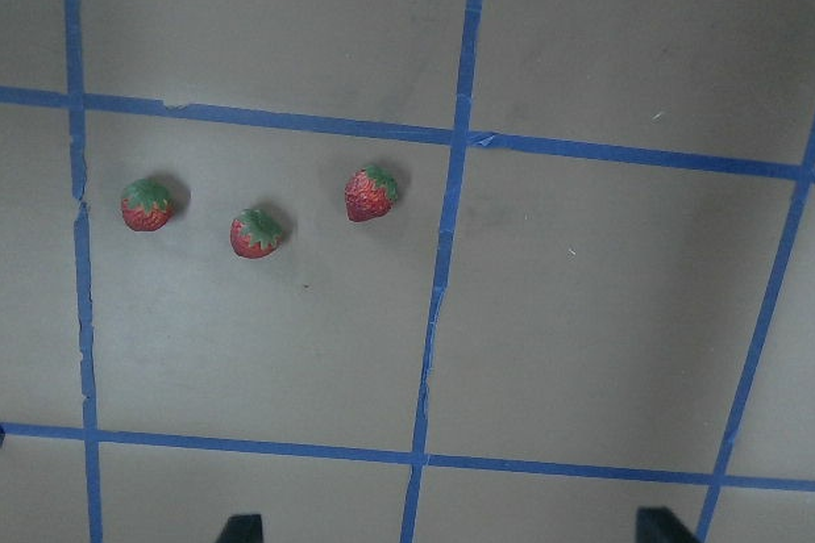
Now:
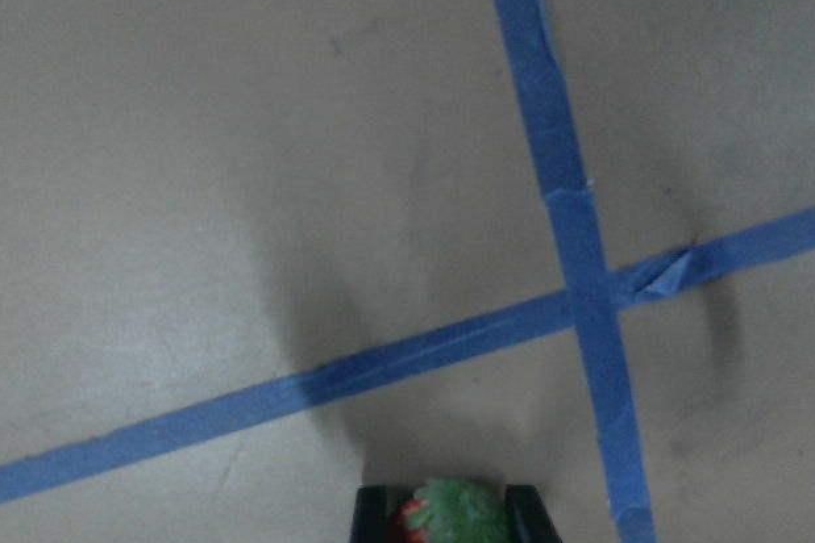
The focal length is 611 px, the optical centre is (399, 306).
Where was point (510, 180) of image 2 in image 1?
[448, 85]
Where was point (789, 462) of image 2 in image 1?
[508, 238]
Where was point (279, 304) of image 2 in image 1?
[359, 93]
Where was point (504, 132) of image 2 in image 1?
[452, 68]
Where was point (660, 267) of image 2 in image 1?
[485, 137]
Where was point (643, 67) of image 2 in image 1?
[500, 67]
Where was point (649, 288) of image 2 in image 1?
[480, 143]
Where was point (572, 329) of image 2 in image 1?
[450, 147]
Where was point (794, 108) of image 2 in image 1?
[542, 101]
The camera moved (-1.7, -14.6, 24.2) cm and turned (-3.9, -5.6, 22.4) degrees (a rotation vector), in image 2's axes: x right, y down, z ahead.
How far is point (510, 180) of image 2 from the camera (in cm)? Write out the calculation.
Match in image 1: (448, 85)
Lens distortion: small
Without the rotation = (448, 85) rotated by (3.9, 5.6, -22.4) degrees = (410, 22)
Shift in y = 22 - 180 = -158 px
Pixels from centre = 22 - 306 = -284 px
Depth = (focal length · move down - pixels from centre · move ahead) / shift = (611 · (-14.6) - (-284) · 24.2) / (-158) = (-8920.6 - (-6872.8)) / (-158) = -2047.8 / (-158) = 13.0 cm
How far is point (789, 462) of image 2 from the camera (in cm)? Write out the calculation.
Match in image 1: (508, 238)
Lens distortion: small
Without the rotation = (508, 238) rotated by (3.9, 5.6, -22.4) degrees = (527, 145)
Shift in y = 145 - 462 = -317 px
Pixels from centre = 145 - 306 = -161 px
Depth = (focal length · move down - pixels from centre · move ahead) / shift = (611 · (-14.6) - (-161) · 24.2) / (-317) = (-8920.6 - (-3896.2)) / (-317) = -5024.4 / (-317) = 15.8 cm
